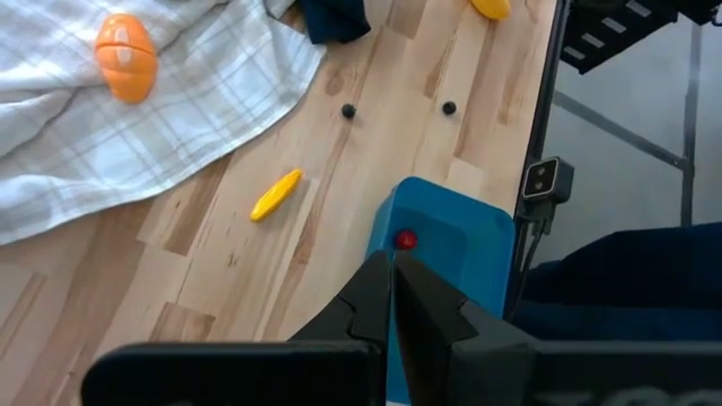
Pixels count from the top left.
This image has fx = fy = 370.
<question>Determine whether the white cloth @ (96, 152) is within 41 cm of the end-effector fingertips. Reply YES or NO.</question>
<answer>YES</answer>
